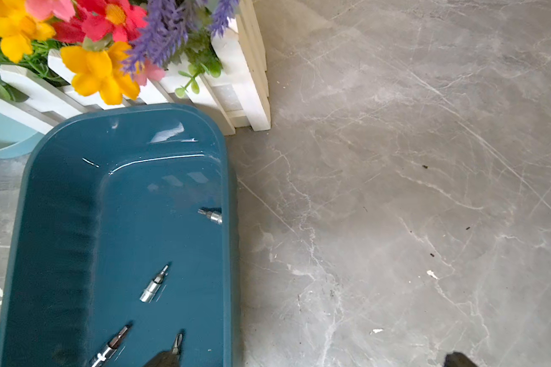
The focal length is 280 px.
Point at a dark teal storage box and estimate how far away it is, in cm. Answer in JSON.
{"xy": [125, 170], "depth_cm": 28.7}
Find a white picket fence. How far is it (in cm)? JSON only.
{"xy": [231, 97], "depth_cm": 24.8}
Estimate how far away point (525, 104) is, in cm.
28.7
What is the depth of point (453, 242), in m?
0.26
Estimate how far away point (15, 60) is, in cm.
14.7
